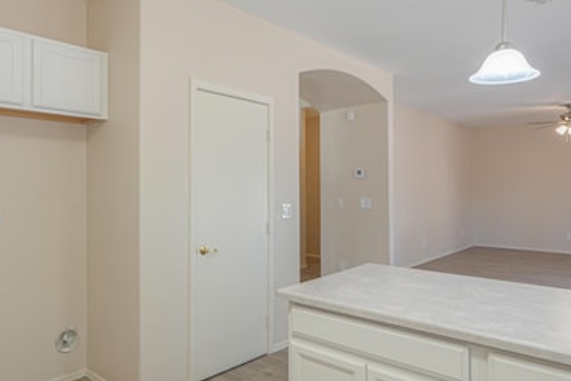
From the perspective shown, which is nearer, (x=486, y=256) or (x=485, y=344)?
(x=485, y=344)

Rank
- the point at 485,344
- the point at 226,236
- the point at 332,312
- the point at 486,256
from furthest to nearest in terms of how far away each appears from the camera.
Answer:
the point at 486,256 > the point at 226,236 > the point at 332,312 > the point at 485,344

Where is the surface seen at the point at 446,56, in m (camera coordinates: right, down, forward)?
(1.63, -1.39, 4.57)

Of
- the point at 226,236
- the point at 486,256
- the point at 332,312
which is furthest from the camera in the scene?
the point at 486,256

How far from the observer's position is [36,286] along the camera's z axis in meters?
2.74

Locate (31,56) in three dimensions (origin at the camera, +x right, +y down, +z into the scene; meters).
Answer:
(-1.53, -0.81, 2.42)

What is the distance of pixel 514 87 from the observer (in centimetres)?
587

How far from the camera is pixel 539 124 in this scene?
893 cm

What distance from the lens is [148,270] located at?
8.64ft

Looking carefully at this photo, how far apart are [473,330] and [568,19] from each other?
125 inches

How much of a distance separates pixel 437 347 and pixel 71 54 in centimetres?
259

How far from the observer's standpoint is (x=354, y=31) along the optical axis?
3771mm

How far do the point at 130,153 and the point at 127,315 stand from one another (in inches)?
40.4

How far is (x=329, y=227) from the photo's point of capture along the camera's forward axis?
237 inches

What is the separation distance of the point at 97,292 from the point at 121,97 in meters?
1.35

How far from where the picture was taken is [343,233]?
19.2 feet

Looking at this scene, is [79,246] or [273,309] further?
[273,309]

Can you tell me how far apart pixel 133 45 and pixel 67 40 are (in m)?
0.67

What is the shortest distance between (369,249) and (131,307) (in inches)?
139

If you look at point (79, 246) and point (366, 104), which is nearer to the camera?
point (79, 246)

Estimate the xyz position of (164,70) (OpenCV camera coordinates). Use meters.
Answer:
(-0.79, -0.78, 2.69)

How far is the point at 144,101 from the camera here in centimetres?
258

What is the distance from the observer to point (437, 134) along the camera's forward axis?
832cm
